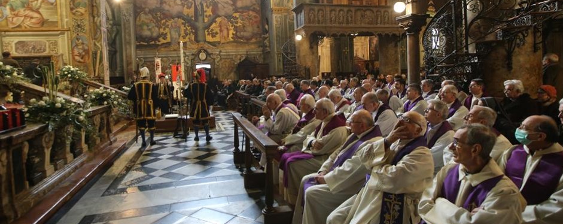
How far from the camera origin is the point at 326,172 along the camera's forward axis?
12.9ft

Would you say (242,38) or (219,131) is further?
(242,38)

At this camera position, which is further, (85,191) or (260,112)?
(260,112)

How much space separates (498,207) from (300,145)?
3.48 m

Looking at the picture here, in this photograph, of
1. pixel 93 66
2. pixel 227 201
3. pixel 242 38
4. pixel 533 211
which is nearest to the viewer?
pixel 533 211

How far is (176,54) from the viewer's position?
22.8 m

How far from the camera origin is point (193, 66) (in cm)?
2278

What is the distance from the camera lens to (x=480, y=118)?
3366 millimetres

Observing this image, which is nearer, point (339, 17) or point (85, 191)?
point (85, 191)

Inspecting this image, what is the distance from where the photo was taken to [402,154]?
114 inches

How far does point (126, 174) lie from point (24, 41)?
927 cm

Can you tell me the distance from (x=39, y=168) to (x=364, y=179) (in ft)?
14.1

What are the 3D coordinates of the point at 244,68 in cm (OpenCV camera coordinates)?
(-227, -265, 2309)

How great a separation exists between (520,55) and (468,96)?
5.85 feet

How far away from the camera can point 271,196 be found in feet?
12.8

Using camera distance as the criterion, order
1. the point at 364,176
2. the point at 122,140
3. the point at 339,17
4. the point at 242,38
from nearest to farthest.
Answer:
1. the point at 364,176
2. the point at 122,140
3. the point at 339,17
4. the point at 242,38

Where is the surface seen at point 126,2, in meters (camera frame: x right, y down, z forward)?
(-8.72, -6.18, 21.21)

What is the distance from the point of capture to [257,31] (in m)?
23.7

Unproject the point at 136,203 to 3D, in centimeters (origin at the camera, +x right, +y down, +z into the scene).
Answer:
(-187, 118, 487)

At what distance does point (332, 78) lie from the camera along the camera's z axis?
1629 centimetres

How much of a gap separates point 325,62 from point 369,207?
1993 cm

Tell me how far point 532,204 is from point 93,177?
232 inches

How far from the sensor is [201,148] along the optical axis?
8491 mm
